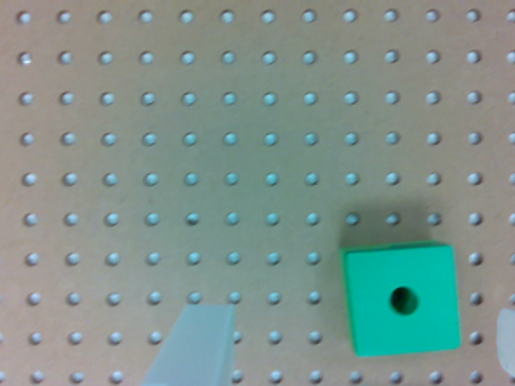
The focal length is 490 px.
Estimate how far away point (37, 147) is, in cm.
39.2
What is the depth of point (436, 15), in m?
0.392
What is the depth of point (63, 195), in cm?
39.3
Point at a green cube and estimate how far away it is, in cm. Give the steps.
Pixel: (401, 285)
Edge pixels: (347, 303), (456, 293)
Span in the image = √((456 − 347)² + (303 − 293)²) = 109 px
Actual span ≈ 7.8 cm
Distance from the camera = focal length × actual span / span in the image = 490 × 7.8 / 109 = 35.1 cm
